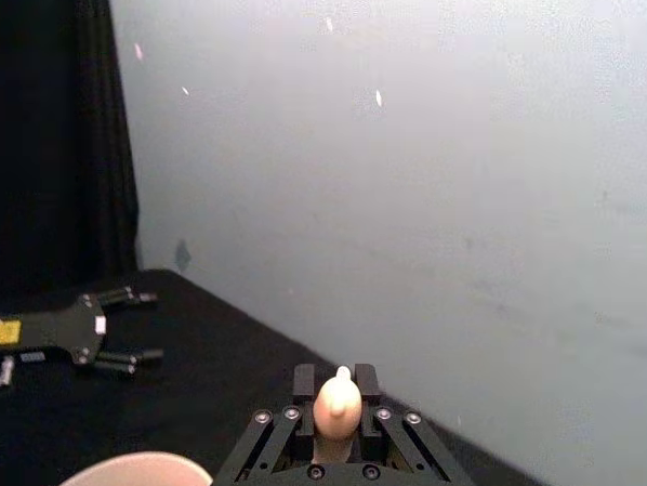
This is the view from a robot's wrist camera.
- estimated depth of the point at (343, 406) (inches): 5.3
- estimated depth of the point at (509, 418) (inches): 17.3
- estimated depth of the point at (318, 3) (inches): 20.2
- estimated depth of the point at (467, 304) (inches): 17.7
